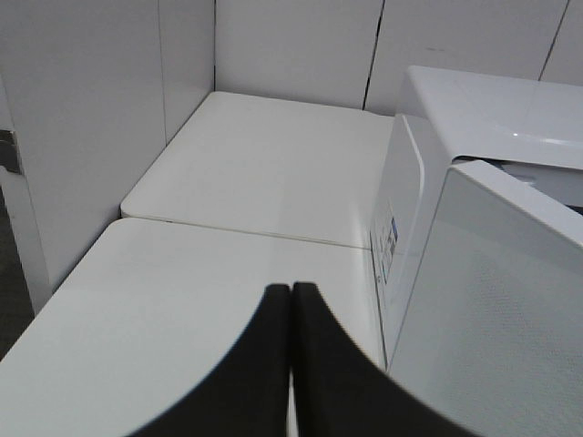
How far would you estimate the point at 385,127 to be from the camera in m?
1.03

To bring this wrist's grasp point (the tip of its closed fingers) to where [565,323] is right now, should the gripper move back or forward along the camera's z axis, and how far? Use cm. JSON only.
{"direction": "forward", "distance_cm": 13.1}

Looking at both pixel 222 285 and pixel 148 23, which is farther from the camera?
pixel 148 23

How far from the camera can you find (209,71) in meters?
1.03

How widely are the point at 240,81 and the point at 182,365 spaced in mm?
790

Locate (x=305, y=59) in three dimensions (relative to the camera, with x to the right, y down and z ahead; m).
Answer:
(0.037, -0.321, 1.039)

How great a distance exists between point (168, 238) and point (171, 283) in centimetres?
9.0

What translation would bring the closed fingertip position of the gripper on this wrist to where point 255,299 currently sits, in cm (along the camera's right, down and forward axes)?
(-4.0, 8.5, 40.4)

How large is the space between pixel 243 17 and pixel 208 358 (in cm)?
79.5

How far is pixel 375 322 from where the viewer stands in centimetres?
51.1

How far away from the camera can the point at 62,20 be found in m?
0.47

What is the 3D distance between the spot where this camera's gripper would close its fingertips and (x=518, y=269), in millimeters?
209

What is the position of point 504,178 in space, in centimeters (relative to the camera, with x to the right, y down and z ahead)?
(13.8, -1.3, 29.2)

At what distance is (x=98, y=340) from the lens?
449 mm

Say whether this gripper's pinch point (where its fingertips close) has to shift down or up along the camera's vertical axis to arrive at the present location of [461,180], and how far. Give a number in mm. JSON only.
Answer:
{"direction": "up", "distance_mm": 44}

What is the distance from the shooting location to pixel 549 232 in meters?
0.25

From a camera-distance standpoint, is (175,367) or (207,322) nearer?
(175,367)

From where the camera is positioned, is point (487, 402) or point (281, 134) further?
point (281, 134)

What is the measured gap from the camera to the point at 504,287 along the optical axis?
28.9cm

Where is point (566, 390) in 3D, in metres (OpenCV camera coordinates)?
(0.156, 0.108, 0.255)

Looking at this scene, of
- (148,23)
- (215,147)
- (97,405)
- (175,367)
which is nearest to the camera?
(97,405)

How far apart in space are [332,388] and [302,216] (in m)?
0.62

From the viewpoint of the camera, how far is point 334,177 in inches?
31.58

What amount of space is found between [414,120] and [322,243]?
24.0 cm

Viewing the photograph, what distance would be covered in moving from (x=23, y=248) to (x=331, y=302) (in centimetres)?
34.7

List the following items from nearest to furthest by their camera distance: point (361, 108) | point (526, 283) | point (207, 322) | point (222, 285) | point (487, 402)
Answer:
point (526, 283) → point (487, 402) → point (207, 322) → point (222, 285) → point (361, 108)

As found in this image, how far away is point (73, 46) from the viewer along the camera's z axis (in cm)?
49.0
